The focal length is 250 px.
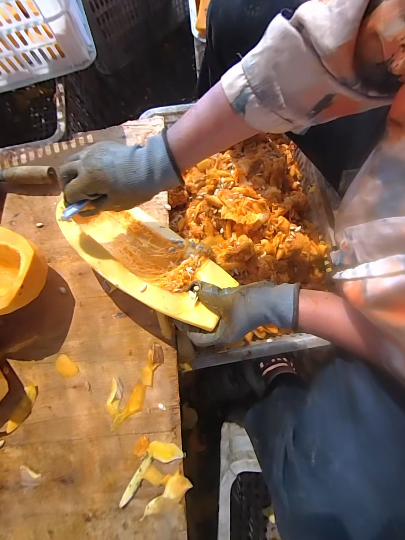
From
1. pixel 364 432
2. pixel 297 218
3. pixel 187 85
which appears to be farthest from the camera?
pixel 187 85

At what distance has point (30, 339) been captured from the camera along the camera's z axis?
17.06 inches

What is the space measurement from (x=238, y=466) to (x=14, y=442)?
33.1 centimetres

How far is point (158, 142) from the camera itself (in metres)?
0.30

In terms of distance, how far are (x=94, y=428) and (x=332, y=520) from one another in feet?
1.08

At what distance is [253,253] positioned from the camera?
465 mm

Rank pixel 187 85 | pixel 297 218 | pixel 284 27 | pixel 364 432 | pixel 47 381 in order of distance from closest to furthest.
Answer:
pixel 284 27, pixel 364 432, pixel 47 381, pixel 297 218, pixel 187 85

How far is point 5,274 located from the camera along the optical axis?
42.5 centimetres

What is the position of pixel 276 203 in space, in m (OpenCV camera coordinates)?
(0.151, -0.137, 0.484)

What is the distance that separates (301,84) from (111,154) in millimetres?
221

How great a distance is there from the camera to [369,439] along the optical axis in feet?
0.82

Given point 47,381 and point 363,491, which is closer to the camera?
point 363,491

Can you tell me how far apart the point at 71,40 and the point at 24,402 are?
25.72 inches

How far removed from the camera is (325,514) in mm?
228

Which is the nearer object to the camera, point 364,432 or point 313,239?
point 364,432

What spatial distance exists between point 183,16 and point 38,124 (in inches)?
26.00

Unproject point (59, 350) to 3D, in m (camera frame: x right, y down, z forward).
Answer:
(-0.223, 0.123, 0.427)

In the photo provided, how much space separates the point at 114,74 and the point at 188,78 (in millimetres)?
293

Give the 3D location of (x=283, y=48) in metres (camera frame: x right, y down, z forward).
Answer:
(0.080, -0.217, 0.221)

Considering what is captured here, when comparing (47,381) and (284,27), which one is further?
(47,381)

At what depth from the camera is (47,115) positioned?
83.7cm

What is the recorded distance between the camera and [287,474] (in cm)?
27.6

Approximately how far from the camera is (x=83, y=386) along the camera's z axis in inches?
16.47
